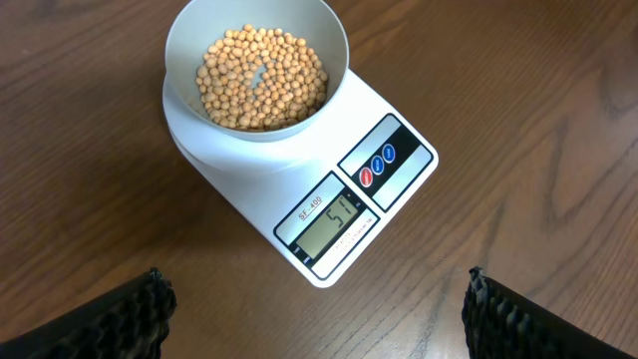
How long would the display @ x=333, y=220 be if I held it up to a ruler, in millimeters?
51 mm end to end.
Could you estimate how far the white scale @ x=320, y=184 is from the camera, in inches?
10.1 in or so.
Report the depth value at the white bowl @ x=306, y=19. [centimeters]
It's 24.2 cm away.
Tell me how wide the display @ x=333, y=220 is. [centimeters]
Maybe 1.9 cm.
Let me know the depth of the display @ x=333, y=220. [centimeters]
25.3 cm from the camera.
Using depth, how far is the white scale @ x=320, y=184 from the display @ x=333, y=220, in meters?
Just about 0.030 m.
